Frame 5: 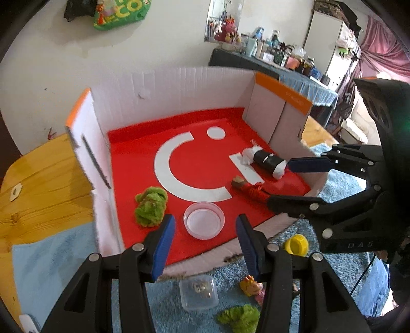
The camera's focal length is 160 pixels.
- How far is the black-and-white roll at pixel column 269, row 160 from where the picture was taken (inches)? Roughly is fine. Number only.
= 9
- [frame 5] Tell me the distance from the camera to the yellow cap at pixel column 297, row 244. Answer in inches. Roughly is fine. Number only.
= 6
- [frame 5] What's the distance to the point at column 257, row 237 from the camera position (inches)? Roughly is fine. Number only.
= 3
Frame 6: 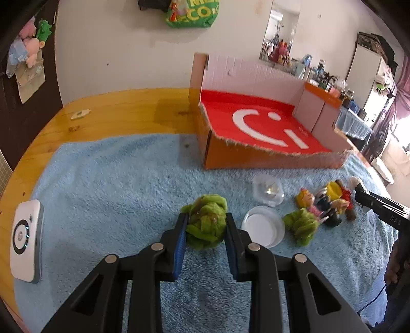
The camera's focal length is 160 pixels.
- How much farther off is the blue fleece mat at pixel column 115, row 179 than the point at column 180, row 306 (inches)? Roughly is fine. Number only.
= 3
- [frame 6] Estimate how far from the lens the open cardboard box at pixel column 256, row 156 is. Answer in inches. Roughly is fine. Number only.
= 7
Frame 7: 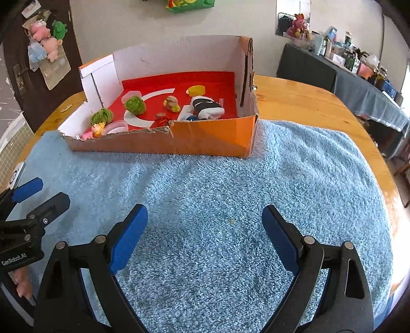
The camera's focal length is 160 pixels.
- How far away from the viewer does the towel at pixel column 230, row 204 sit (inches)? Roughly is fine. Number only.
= 6
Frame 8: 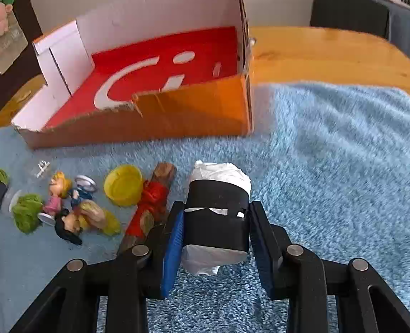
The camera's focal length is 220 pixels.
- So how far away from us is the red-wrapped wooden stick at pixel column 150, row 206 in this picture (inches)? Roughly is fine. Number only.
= 5
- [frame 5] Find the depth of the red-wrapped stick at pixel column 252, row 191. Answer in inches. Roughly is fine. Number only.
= 8
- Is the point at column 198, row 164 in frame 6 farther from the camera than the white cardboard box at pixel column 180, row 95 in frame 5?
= No.
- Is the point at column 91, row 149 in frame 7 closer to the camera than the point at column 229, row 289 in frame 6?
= No.
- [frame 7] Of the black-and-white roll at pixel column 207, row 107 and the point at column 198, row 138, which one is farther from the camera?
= black-and-white roll at pixel column 207, row 107
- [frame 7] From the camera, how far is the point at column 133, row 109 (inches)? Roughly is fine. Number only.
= 8
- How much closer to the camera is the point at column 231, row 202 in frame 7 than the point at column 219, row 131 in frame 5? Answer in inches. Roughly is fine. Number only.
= 5
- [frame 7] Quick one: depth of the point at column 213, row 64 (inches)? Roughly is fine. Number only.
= 10
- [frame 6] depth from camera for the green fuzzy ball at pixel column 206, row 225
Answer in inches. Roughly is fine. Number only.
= 4
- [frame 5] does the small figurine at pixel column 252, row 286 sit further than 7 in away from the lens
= No.
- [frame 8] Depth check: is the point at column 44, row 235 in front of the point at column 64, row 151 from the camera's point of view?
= Yes.
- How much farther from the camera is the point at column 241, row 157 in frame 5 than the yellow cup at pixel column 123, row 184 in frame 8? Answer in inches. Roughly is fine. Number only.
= 4
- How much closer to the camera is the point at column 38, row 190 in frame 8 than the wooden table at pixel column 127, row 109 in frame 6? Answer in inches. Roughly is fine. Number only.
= 6
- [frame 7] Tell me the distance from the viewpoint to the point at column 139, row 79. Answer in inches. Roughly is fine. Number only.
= 11
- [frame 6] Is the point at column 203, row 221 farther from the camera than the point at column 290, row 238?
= No.
